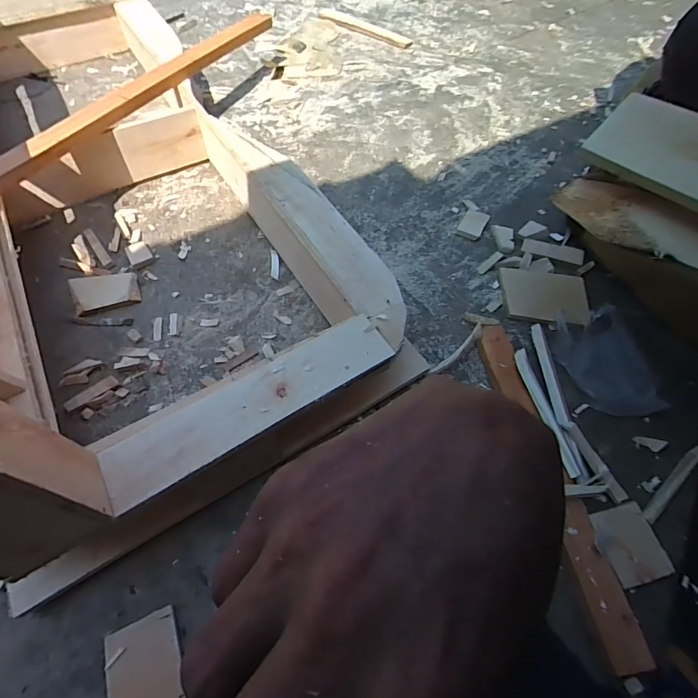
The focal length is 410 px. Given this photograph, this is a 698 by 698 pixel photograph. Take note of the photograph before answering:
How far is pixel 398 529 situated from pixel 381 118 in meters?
1.445

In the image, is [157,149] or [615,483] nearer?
[615,483]

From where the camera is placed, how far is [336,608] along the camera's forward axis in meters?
0.096

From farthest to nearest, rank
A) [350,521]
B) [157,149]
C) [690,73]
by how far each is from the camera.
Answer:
[157,149] → [690,73] → [350,521]

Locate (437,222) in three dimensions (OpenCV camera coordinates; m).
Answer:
(0.234, -0.334, 1.081)

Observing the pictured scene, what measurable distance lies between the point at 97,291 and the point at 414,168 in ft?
2.962

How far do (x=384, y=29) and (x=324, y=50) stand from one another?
303 millimetres

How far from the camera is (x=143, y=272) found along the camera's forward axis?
97.6 cm

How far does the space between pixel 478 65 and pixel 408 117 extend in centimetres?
44.2

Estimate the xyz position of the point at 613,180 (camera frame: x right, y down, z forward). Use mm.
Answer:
(391, -249, 601)

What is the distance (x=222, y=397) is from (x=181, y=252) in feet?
1.802

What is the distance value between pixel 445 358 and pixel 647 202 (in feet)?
1.409

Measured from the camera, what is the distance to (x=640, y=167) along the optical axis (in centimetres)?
64.6

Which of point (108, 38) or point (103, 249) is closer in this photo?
point (103, 249)

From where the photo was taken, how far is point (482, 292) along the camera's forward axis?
96.2 centimetres

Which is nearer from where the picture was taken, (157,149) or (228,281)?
(228,281)

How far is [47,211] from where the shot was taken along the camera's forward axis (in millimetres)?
1057

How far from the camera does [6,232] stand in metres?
0.830

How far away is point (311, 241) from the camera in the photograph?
81.8 centimetres

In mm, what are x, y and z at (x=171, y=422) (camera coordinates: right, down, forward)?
(-260, 107, 596)

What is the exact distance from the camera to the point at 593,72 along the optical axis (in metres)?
1.464

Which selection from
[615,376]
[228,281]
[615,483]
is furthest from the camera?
[228,281]

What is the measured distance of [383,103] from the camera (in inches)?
53.42
